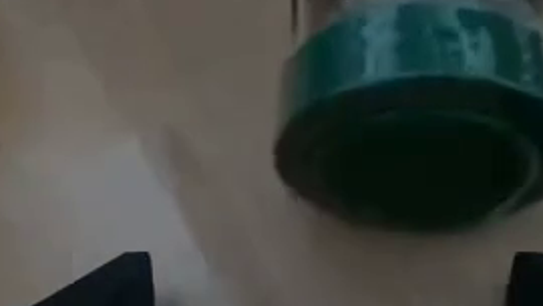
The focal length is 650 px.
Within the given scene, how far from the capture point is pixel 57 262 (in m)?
0.119

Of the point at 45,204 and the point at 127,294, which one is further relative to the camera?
the point at 45,204

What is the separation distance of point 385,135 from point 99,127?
68mm

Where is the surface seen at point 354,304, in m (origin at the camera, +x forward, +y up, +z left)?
(0.111, -0.026, -0.014)

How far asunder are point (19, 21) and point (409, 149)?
10.1cm

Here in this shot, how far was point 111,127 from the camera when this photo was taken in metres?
0.133

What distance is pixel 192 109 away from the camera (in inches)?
5.25

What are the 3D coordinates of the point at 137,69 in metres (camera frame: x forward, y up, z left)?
(0.140, 0.018, 0.029)

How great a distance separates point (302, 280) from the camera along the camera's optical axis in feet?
0.373

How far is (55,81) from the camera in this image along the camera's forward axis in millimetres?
140

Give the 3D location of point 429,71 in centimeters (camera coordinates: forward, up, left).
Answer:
(7.9, 1.0, -1.9)

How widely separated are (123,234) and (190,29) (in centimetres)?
4.9

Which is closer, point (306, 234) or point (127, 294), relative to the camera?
point (127, 294)

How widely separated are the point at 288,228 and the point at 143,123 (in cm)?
3.8

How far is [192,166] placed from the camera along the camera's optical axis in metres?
0.127

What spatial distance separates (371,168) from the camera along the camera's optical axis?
0.094 meters

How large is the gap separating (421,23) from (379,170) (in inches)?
0.90

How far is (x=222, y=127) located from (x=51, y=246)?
4.0cm

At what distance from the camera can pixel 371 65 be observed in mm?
82

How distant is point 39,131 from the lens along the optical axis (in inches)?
5.26
